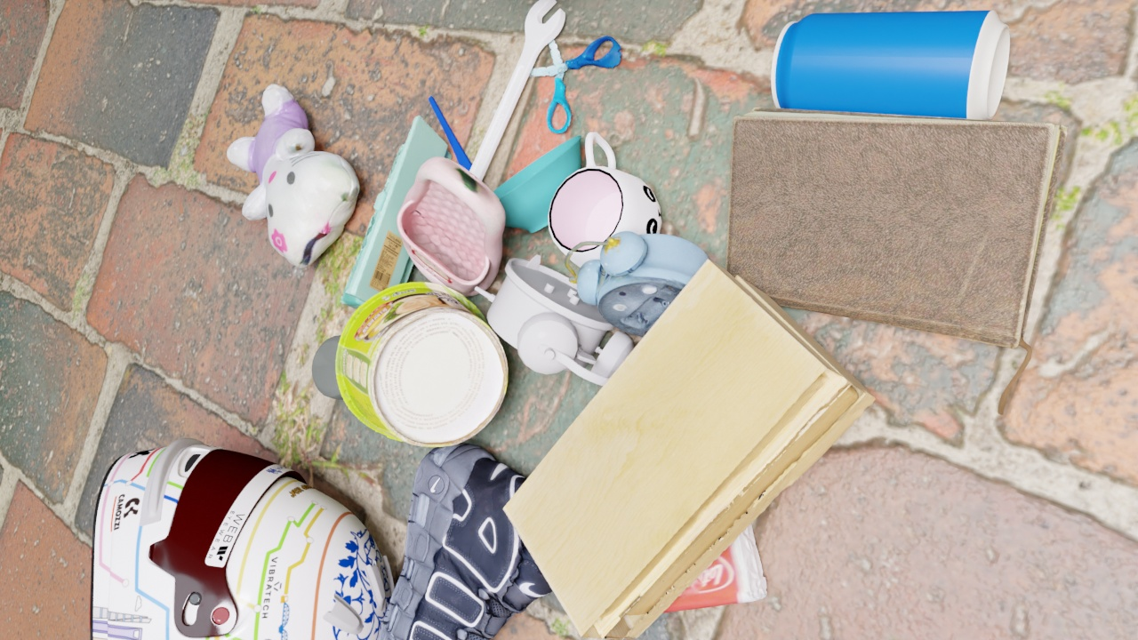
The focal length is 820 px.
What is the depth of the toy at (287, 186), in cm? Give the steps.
Edge pixels: (238, 138), (329, 247)
True span parallel to the image plane: about 16.0 cm
Span in the image = sqrt((329 - 238)^2 + (247 - 138)^2) = 142 px
Distance from the camera = focal length * true span / span in the image = 820 * 16.0 / 142 = 92.4 cm
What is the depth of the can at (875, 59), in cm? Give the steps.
Edge pixels: (771, 64), (1008, 64)
True span parallel to the image plane: about 16.9 cm
Span in the image = 1008 - 771 = 237 px
Distance from the camera = focal length * true span / span in the image = 820 * 16.9 / 237 = 58.5 cm
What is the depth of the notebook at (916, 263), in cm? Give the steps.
Edge pixels: (727, 260), (1038, 260)
True span parallel to the image plane: about 22.0 cm
Span in the image = 1038 - 727 = 311 px
Distance from the camera = focal length * true span / span in the image = 820 * 22.0 / 311 = 58.0 cm
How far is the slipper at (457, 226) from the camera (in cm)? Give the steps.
Edge pixels: (450, 159), (451, 288)
True span parallel to the image plane: about 11.3 cm
Span in the image = sqrt((451 - 450)^2 + (288 - 159)^2) = 129 px
Distance from the camera = focal length * true span / span in the image = 820 * 11.3 / 129 = 71.8 cm
